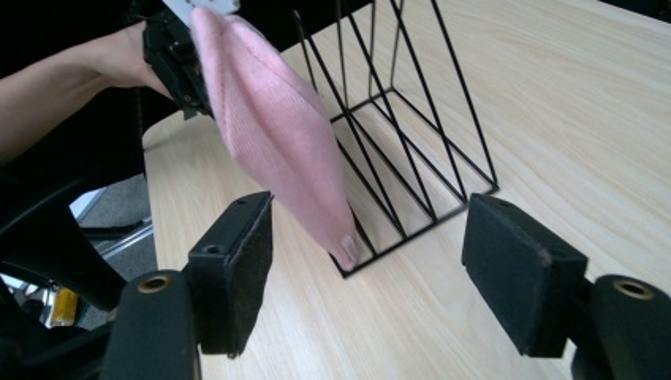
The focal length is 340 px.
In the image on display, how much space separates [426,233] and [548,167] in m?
0.123

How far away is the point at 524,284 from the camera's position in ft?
0.244

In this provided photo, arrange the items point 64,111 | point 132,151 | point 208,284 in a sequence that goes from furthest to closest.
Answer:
point 132,151 → point 64,111 → point 208,284

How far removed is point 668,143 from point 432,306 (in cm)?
23.8

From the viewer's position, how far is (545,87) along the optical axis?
0.349 m

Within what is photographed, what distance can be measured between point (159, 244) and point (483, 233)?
1.262 ft

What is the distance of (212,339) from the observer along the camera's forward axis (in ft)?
0.243

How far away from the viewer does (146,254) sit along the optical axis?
1284mm

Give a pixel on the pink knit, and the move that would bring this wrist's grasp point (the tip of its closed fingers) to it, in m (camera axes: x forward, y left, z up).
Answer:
(269,135), offset (0.097, 0.048, 0.042)

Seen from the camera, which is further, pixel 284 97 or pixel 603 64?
pixel 603 64

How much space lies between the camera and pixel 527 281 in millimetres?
73

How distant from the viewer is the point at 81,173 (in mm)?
451

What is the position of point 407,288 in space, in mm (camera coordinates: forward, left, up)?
(279, -60, -80)

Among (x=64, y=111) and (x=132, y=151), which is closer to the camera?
(x=64, y=111)

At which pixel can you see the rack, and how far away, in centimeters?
(412, 111), 38.5 centimeters

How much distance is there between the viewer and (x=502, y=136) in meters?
0.332

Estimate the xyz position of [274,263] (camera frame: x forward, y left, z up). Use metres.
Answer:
(0.331, 0.057, -0.070)

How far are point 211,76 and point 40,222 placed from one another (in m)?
0.396

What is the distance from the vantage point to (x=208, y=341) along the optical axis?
0.074m
